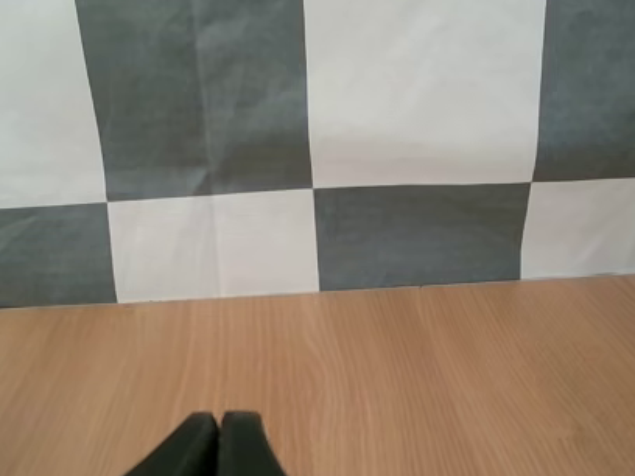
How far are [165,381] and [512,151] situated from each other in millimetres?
285

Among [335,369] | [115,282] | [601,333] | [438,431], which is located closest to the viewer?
[438,431]

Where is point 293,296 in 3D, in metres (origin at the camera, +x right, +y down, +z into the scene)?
(-0.019, 0.045, 0.460)

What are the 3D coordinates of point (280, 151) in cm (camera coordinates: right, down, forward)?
(-2.7, -6.2, 44.4)

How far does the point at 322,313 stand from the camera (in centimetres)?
43.8

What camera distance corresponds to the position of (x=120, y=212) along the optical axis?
45.1cm

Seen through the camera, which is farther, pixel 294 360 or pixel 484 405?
pixel 294 360

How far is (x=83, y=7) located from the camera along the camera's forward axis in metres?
0.413

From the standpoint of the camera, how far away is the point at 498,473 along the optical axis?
0.976 feet

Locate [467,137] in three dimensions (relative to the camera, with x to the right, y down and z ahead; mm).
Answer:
(105, -70, 434)

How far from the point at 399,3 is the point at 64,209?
28.1cm

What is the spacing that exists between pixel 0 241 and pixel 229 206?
0.580 ft

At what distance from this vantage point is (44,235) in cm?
44.9

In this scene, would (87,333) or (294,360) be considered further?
(87,333)

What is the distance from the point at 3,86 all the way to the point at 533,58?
1.206 ft

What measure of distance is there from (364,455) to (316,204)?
202mm

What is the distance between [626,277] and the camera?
473 millimetres

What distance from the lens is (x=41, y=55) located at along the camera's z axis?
421 mm

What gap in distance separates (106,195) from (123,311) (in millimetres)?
89

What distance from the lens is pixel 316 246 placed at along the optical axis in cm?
46.4

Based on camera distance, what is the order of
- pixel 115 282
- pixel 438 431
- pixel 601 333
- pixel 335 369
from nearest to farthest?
pixel 438 431 → pixel 335 369 → pixel 601 333 → pixel 115 282

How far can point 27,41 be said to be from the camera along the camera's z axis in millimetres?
418

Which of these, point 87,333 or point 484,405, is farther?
point 87,333
